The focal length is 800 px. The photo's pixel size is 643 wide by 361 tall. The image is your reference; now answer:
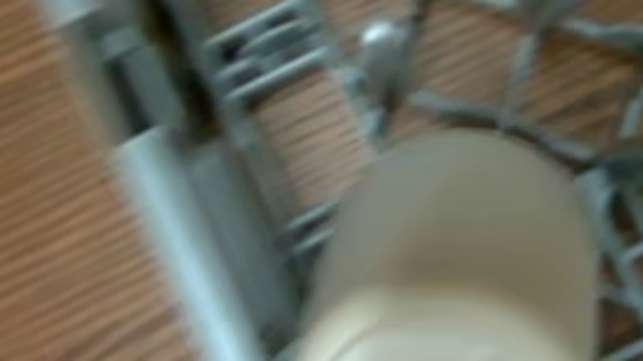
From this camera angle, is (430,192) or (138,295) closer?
(430,192)

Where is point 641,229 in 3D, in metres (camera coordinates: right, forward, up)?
(0.099, 0.244, -0.015)

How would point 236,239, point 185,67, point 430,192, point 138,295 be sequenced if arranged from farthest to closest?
point 138,295, point 185,67, point 236,239, point 430,192

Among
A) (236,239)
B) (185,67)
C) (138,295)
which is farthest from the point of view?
(138,295)

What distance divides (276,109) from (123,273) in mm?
79

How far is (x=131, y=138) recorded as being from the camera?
0.172 m

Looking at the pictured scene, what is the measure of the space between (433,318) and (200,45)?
15.2cm

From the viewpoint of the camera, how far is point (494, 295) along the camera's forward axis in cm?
14.3

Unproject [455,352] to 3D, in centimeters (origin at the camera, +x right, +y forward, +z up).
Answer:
(2.4, 14.0, -3.0)

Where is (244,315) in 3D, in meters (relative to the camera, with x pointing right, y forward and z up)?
(-0.016, 0.170, -0.029)

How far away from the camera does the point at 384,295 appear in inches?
5.64

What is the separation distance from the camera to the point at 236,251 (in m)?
0.189

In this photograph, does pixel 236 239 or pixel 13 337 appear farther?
pixel 13 337

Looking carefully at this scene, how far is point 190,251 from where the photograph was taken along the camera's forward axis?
0.169 m

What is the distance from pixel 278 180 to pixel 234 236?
0.243ft

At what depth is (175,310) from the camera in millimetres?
276

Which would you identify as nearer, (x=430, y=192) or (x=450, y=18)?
(x=430, y=192)

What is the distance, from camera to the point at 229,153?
0.242m

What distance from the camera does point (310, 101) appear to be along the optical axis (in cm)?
26.5

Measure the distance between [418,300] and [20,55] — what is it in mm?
204

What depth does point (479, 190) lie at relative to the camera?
17.6 cm

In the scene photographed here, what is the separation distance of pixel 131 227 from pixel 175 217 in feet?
0.380

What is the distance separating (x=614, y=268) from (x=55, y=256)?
0.619 feet
